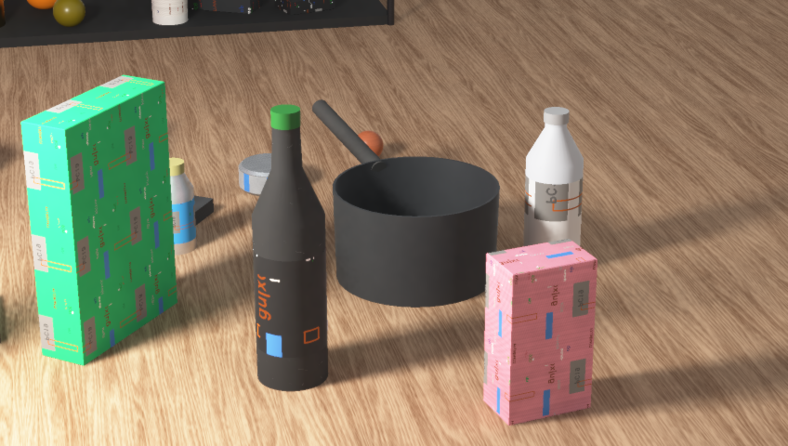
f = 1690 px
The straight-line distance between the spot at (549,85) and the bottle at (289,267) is 1.11 m.
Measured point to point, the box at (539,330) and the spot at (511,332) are 0.03 m apart.
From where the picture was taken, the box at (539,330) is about 1.69 m away.
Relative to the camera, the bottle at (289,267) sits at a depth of 1.73 m.
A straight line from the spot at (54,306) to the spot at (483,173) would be 0.55 m long.
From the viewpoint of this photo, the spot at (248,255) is 2.12 m away.
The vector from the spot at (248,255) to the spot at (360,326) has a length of 0.25 m.
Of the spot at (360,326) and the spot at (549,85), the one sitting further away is the spot at (549,85).
